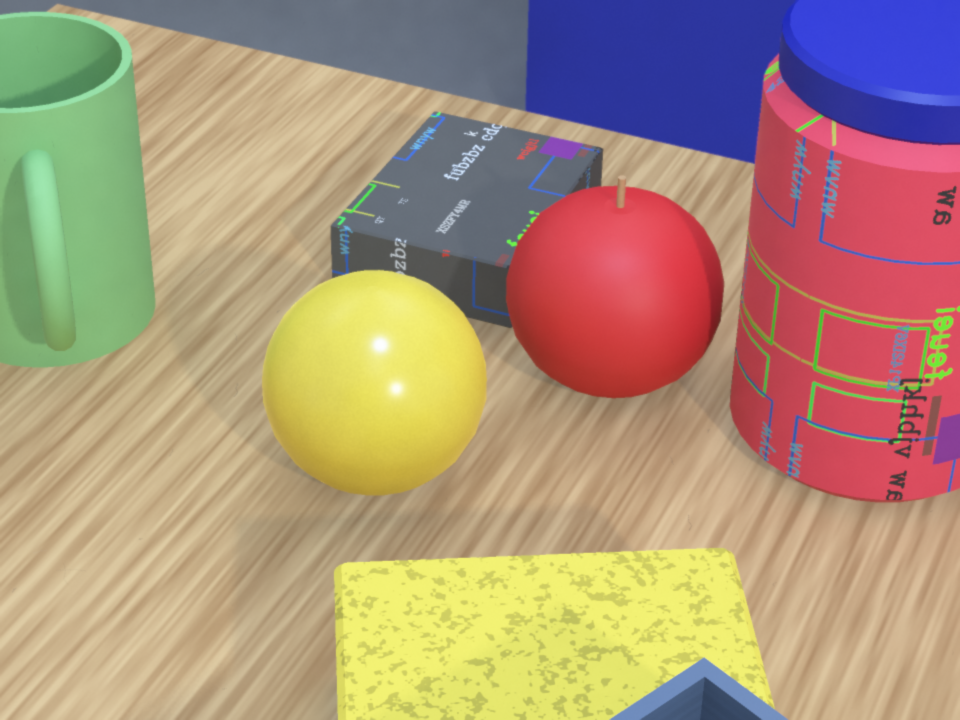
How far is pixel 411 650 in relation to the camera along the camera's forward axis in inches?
19.85

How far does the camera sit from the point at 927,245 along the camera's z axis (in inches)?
21.85

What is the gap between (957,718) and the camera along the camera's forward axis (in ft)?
1.783

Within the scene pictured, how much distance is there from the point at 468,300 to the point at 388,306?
10.9cm

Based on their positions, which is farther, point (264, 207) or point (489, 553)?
point (264, 207)

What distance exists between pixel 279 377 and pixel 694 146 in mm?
1841

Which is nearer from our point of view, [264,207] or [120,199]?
[120,199]

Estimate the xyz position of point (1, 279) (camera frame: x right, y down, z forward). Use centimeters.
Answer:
(-15.2, -2.6, 64.7)

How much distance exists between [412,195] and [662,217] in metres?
0.114

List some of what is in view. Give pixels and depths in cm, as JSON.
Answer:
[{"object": "mug", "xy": [75, 181], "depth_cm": 63.1}, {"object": "ball", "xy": [374, 382], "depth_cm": 57.2}]

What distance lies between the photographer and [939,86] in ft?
1.766

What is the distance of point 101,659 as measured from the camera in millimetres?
557

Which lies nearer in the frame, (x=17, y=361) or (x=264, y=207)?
(x=17, y=361)

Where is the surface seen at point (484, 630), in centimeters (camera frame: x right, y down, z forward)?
(0.1, 6.8, 51.0)

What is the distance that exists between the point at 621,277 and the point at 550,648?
14.8 cm

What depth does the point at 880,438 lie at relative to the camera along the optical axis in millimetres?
595

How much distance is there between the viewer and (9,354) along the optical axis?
2.180 ft

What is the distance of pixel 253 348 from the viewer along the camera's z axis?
2.219 ft
